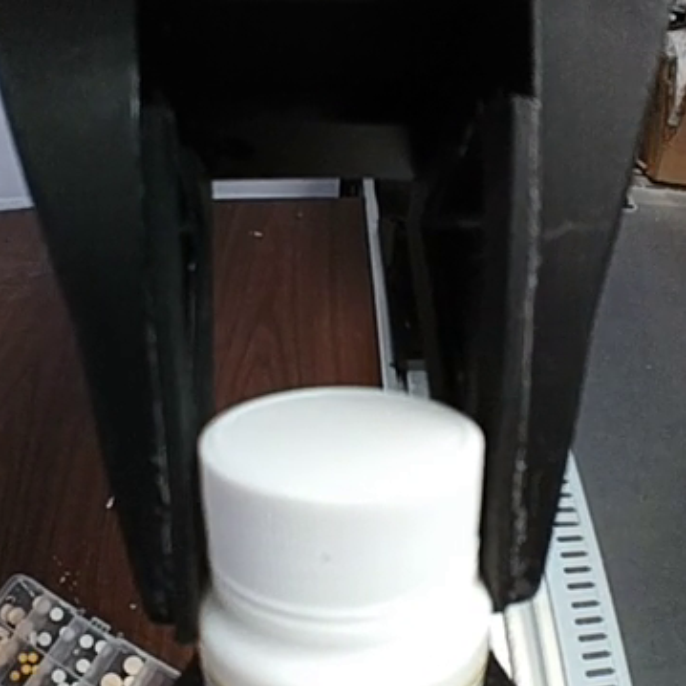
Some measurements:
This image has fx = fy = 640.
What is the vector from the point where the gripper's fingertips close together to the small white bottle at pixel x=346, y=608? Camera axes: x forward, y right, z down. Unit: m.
(-0.039, 0.000, -0.030)
